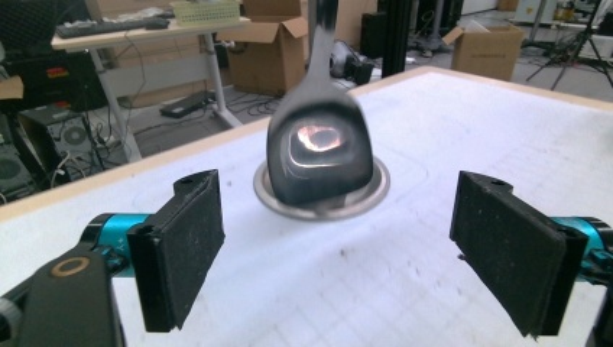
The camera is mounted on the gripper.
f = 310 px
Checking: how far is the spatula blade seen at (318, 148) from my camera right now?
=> 255 mm
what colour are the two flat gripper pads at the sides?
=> black
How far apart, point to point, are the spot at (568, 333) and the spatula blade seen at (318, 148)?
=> 205 mm
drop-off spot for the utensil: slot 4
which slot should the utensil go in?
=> the utensil should go in slot 4.
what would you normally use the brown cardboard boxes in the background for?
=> storing or shipping things
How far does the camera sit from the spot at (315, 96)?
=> 245 mm
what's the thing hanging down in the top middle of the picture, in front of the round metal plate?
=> a metal spatula
